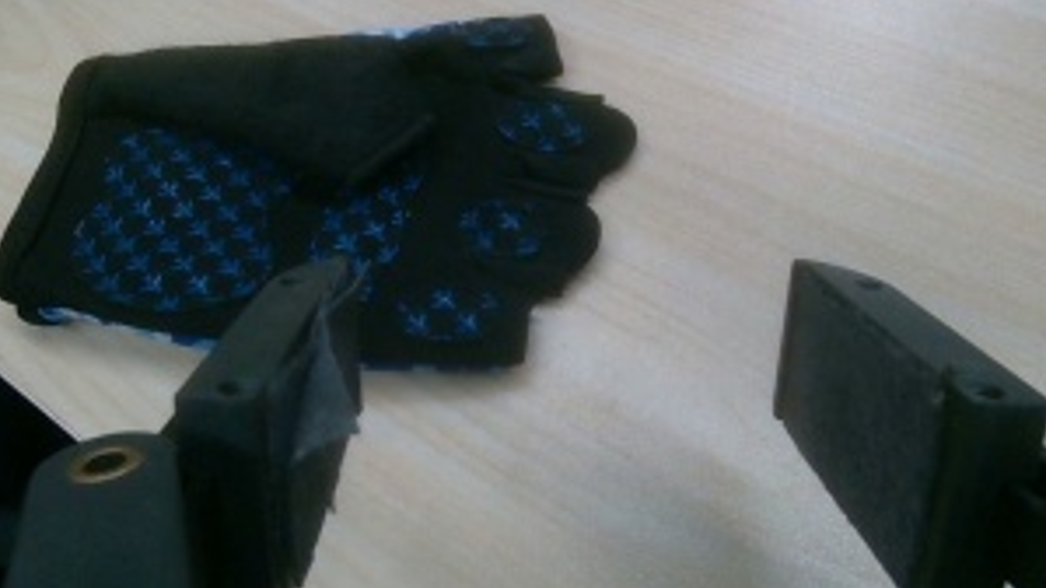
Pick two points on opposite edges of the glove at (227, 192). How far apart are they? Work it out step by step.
Real size ≈ 11.9 cm
Opposite edges: (29, 192), (589, 192)
Apparent size = 589 − 29 = 560 px
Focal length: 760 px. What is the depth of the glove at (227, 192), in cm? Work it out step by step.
Depth = focal length × real size ÷ apparent size = 760 × 11.9 ÷ 560 = 16.1 cm
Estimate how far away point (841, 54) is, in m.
0.17
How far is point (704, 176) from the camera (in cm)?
16.0
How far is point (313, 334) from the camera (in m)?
0.08
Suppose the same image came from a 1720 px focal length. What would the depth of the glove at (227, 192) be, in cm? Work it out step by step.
Depth = focal length × real size ÷ apparent size = 1720 × 11.9 ÷ 560 = 36.5 cm
